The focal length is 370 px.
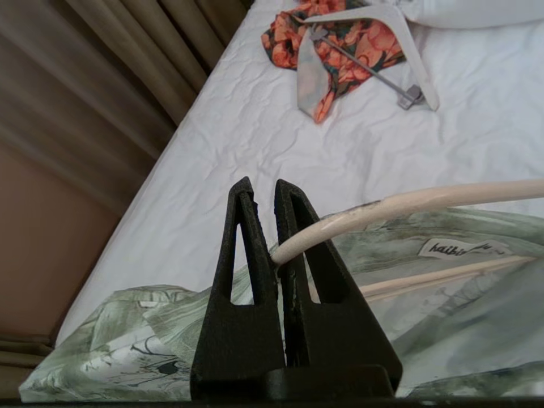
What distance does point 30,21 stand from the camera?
4.348 feet

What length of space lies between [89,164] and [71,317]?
0.924 meters

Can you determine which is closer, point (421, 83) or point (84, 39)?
point (421, 83)

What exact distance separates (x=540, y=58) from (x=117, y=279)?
3.371ft

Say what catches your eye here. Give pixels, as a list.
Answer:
- collar label (462, 248)

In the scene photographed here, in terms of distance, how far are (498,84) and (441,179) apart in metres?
0.220

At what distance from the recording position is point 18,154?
1.371m

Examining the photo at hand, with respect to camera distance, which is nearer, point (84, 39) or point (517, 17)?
point (517, 17)

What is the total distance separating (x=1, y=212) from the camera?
53.17 inches

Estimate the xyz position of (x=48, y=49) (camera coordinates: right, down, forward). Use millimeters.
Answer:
(-905, -629, 1394)

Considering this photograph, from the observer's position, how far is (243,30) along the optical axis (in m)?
1.133

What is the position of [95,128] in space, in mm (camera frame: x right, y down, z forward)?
(-824, -351, 1632)

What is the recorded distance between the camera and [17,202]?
139.6 cm

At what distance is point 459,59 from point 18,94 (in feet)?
4.872

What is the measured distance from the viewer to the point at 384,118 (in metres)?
0.786

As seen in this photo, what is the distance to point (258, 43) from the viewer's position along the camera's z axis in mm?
1063

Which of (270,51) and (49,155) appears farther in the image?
(49,155)

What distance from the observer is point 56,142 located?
4.910 ft
